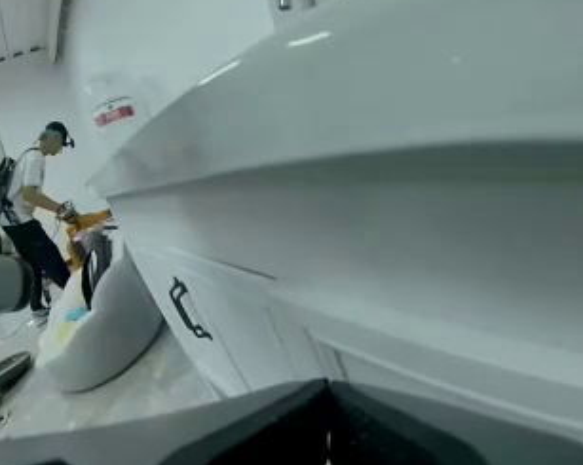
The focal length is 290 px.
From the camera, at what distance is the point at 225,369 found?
52.9 centimetres

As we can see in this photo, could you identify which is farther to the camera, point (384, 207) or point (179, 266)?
point (179, 266)

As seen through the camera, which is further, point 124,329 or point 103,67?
point 103,67

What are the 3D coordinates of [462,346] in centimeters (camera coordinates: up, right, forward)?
(-5.3, 7.7, 11.1)

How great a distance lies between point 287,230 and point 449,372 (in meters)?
0.120

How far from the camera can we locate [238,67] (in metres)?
0.092

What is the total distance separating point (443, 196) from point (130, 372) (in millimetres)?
1520

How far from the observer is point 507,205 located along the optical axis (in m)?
0.074

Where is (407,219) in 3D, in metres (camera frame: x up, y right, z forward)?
(0.006, 0.046, 0.107)

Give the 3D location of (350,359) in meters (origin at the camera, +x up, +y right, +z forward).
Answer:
(-0.087, 0.038, 0.182)

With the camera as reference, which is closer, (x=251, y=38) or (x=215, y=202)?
(x=215, y=202)

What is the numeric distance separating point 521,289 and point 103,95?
175.2 centimetres

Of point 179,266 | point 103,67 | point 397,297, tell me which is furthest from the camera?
point 103,67

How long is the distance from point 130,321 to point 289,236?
4.547 feet

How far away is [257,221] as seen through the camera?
0.195 meters

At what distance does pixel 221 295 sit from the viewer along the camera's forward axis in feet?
1.073

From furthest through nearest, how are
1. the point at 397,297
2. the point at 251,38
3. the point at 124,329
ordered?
1. the point at 124,329
2. the point at 251,38
3. the point at 397,297

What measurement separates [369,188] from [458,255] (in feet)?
0.148

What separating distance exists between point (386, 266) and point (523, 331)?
6.7 cm

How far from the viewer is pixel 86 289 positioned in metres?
1.252

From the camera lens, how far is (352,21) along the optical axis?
75 millimetres

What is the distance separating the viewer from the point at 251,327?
1.014ft

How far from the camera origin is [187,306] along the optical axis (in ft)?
1.571
